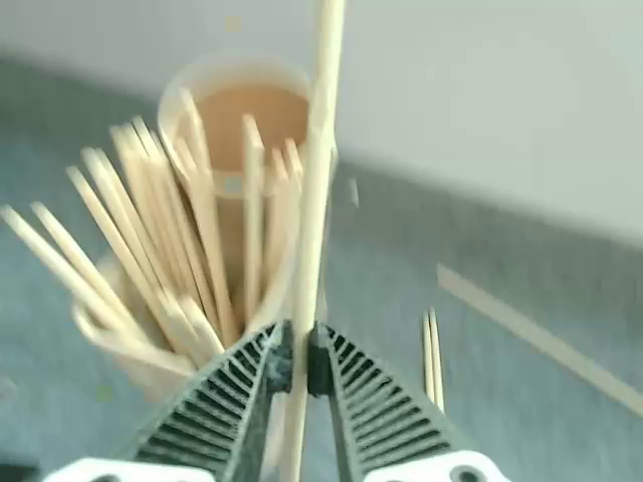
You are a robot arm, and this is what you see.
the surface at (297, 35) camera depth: 0.435 metres
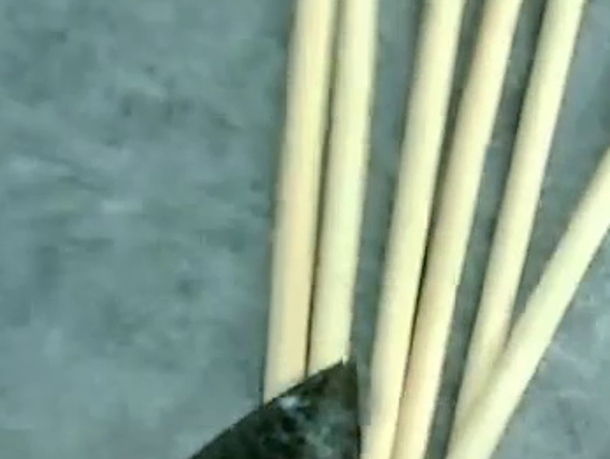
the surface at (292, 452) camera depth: 0.105 metres
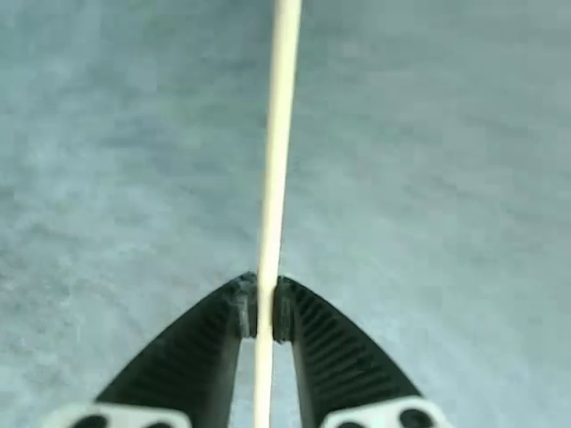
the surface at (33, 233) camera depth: 0.134 metres
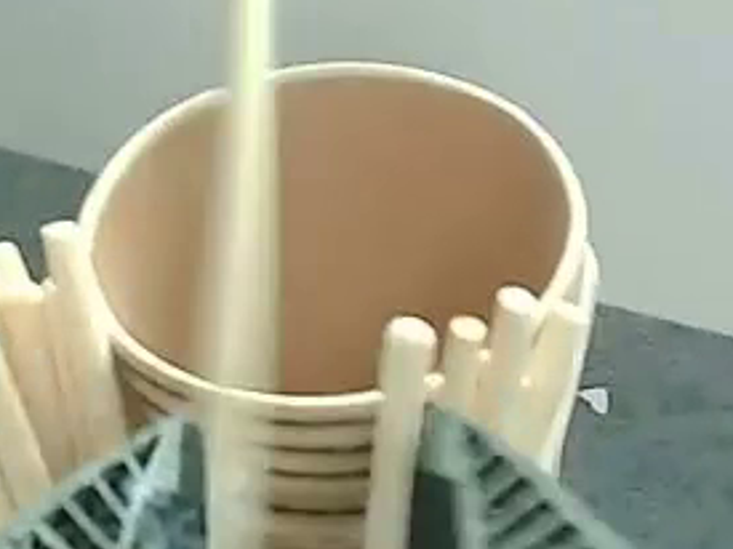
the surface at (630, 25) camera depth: 0.380 metres
